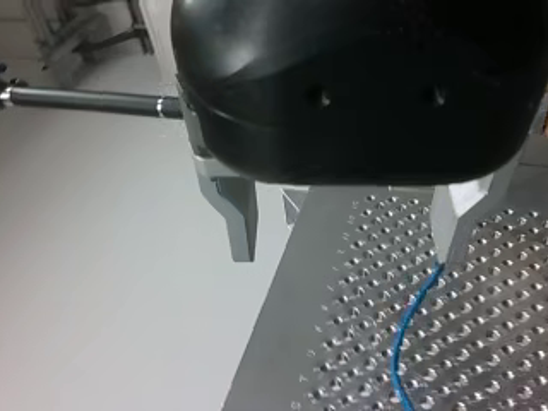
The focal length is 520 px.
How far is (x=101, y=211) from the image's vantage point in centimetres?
166.8

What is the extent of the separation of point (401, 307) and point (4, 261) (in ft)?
4.83

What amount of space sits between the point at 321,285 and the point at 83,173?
157.8cm

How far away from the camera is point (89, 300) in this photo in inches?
55.42

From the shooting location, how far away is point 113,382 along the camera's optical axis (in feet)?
3.99

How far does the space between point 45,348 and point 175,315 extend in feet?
1.06

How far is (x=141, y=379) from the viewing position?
1214 millimetres

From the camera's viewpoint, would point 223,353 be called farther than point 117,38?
No

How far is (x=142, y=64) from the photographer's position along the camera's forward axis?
90.91 inches

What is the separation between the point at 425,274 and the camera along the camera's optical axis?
0.41 meters

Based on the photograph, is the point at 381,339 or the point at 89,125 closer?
the point at 381,339

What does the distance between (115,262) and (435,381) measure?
1.28 m

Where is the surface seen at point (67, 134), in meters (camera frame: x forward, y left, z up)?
(2.024, 0.773, 0.266)

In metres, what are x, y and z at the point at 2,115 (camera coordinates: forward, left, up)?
(2.199, 1.096, 0.363)

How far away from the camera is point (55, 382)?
1.24 metres

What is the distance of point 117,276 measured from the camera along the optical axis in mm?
1455

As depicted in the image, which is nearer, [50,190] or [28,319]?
[28,319]
